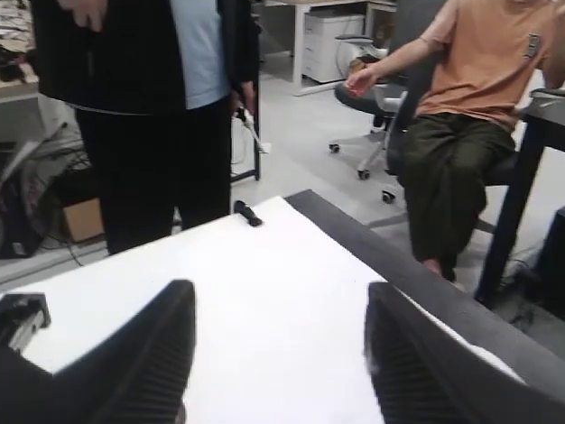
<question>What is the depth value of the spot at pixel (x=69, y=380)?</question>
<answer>Roughly 7 cm</answer>
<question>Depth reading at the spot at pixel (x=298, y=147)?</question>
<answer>Roughly 265 cm</answer>
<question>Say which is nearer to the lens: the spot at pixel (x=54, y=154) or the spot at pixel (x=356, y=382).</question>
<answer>The spot at pixel (x=356, y=382)</answer>
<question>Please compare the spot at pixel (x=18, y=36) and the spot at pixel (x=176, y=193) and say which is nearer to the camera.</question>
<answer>The spot at pixel (x=176, y=193)</answer>
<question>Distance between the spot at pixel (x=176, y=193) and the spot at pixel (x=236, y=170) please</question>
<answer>Roughly 122 cm</answer>
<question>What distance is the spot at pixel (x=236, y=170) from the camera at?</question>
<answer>Roughly 233 cm</answer>
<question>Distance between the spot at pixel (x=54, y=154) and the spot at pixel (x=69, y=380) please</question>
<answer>Roughly 287 cm</answer>
